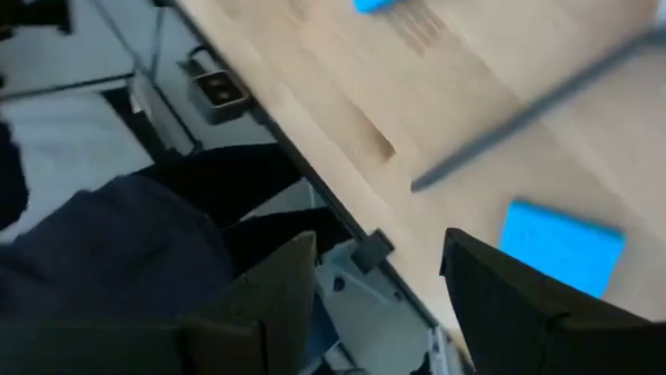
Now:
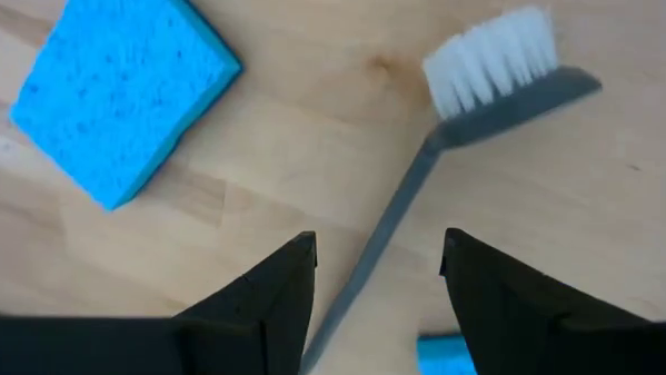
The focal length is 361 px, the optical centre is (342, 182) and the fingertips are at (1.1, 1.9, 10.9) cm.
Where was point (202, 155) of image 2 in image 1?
[439, 0]
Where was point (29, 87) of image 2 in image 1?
out of view
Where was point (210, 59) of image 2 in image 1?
out of view
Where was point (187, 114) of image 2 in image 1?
out of view
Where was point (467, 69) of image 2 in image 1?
out of view
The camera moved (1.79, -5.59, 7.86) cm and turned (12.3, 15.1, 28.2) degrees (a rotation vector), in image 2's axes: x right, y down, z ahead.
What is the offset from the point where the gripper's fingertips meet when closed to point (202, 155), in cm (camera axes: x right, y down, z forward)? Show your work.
Same point in image 1: (439, 0)
Lens distortion: small
Without the rotation = (439, 0) rotated by (-12.3, -15.1, -28.2) degrees = (271, 88)
Disparity in x = 271 - 202 = 69 px
Pixels from centre = 271 - 342 = -71 px
Depth = (focal length × move right - pixels from centre × move ahead) / disparity = (361 × 1.79 - (-71) × 7.86) / 69 = (646.19 - (-558.06)) / 69 = 1204.25 / 69 = 17.5 cm
Right of the camera = (x - centre x) × depth / focal length = (202 - 342) × 17.5 / 361 = -6.8 cm
Down from the camera = (y - centre y) × depth / focal length = (155 - 182) × 17.5 / 361 = -1.3 cm
Offset = (right, down, depth) - fingertips = (-6.8, -1.3, 17.5) - (1.1, 1.9, 10.9) = (-7.9, -3.2, 6.6) cm
Between the fingers? no
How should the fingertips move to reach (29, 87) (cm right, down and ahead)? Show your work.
Same point in image 1: out of view, so can't triangulate
Estimated depth ≈ 15.8 cm
Right of the camera ≈ -13.9 cm
Down from the camera ≈ -4.2 cm
Offset = (right, down, depth) - fingertips = (-13.9, -4.2, 15.8) - (1.1, 1.9, 10.9) = (-15.0, -6.1, 4.9) cm
Between the fingers? no
